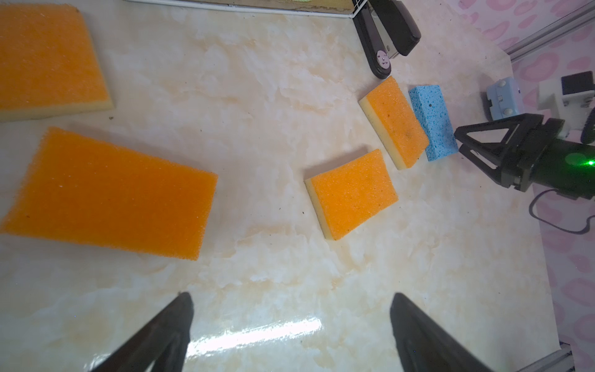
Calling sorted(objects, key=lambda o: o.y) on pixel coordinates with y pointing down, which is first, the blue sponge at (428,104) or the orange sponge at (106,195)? the blue sponge
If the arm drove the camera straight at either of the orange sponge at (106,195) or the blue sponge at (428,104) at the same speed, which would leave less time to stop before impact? the orange sponge
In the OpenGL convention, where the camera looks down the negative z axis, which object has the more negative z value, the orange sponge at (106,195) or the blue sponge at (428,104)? the blue sponge
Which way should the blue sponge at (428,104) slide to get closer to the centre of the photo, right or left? left
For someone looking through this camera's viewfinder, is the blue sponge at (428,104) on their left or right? right
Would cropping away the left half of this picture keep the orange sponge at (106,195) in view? no
